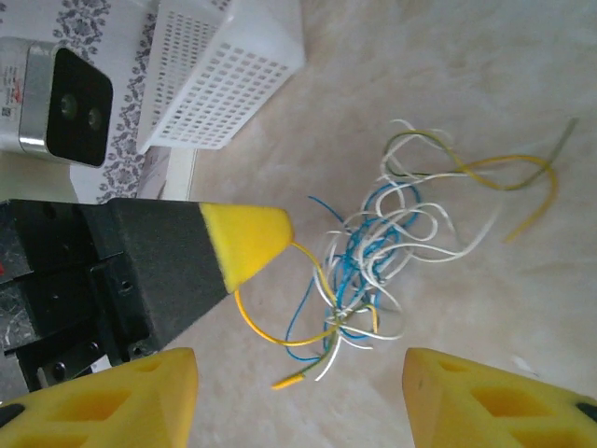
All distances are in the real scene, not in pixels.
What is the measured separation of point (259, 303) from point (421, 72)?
24.2 centimetres

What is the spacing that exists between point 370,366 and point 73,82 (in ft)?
0.726

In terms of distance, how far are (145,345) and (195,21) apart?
24.02 inches

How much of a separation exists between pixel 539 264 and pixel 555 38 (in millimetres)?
122

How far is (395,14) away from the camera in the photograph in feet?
0.980

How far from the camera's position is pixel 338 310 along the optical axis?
0.260 metres

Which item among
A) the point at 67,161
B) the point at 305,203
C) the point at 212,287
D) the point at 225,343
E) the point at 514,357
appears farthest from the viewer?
the point at 225,343

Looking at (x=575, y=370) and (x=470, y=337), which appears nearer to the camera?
(x=575, y=370)

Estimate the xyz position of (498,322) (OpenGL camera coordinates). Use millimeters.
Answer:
(101, -48, -183)

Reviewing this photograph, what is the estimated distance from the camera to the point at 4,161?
143 millimetres

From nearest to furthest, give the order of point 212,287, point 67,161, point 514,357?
point 212,287
point 67,161
point 514,357

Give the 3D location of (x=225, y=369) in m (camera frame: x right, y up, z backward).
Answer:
(-0.076, -0.145, -0.376)

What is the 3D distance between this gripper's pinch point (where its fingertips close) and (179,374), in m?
0.030

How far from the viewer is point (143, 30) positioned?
0.723 m

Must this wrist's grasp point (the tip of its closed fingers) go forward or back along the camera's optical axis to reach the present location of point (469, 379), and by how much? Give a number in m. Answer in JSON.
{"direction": "back", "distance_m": 0.021}

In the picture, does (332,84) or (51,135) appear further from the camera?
(332,84)

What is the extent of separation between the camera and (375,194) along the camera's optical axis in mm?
270

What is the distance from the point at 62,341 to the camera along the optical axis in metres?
0.125

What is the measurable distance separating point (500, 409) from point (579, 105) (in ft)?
0.569

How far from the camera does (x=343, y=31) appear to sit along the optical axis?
1.151 feet

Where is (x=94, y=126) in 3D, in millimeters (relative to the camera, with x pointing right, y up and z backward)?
(-91, 45, -163)

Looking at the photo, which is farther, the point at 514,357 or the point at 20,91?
the point at 514,357

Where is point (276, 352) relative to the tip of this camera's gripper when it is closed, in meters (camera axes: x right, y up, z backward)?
(-0.020, -0.072, -0.224)

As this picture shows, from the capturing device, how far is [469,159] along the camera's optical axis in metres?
0.217

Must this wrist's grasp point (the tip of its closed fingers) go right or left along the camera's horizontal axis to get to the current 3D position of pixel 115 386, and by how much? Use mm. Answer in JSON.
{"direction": "left", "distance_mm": 36}

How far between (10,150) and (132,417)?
13.0 cm

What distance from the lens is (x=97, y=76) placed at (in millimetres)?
160
